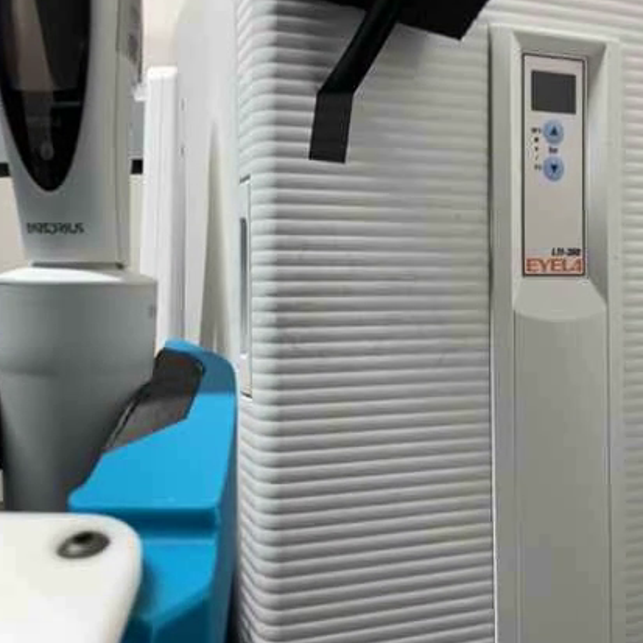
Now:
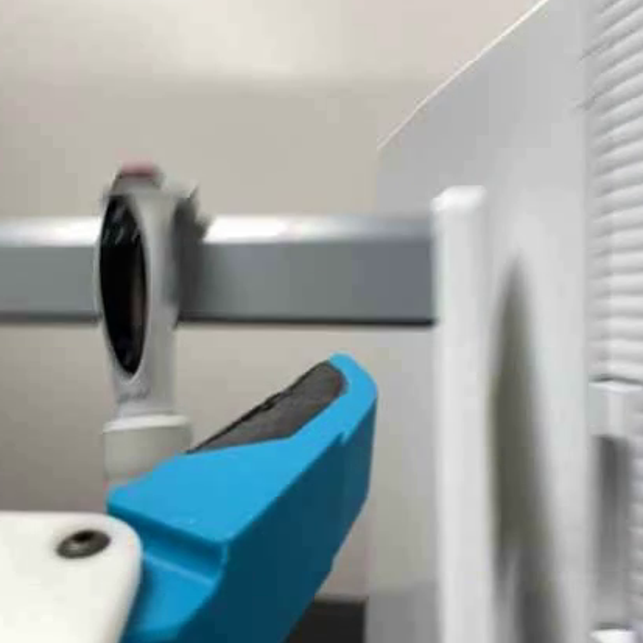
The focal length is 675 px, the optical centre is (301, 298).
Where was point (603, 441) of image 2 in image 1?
[241, 221]
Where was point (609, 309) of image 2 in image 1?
[242, 130]
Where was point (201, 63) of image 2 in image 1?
hidden
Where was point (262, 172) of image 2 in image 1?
hidden
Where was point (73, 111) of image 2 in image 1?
out of view
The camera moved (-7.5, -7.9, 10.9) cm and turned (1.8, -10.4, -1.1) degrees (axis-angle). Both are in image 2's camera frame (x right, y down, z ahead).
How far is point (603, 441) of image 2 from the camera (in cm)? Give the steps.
Match in image 1: (241, 221)
Lens distortion: small
With the camera's turn undone = (241, 221) rotated by (-1.8, 10.4, 1.1) degrees = (365, 242)
Parallax in x = 365 - 603 = -238 px
Pixels from centre = 365 - 301 = 64 px
Depth = (focal length * move right - pixels from centre * move ahead) / parallax = (675 * (-7.5) - 64 * 10.9) / (-238) = (-5062.5 - 697.6) / (-238) = -5760.1 / (-238) = 24.2 cm
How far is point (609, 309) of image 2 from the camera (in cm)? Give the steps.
Match in image 1: (242, 130)
Lens distortion: small
With the camera's turn undone = (242, 130) rotated by (-1.8, 10.4, 1.1) degrees = (368, 152)
Parallax in x = 368 - 609 = -241 px
Pixels from centre = 368 - 301 = 67 px
Depth = (focal length * move right - pixels from centre * move ahead) / parallax = (675 * (-7.5) - 67 * 10.9) / (-241) = (-5062.5 - 730.3) / (-241) = -5792.8 / (-241) = 24.0 cm
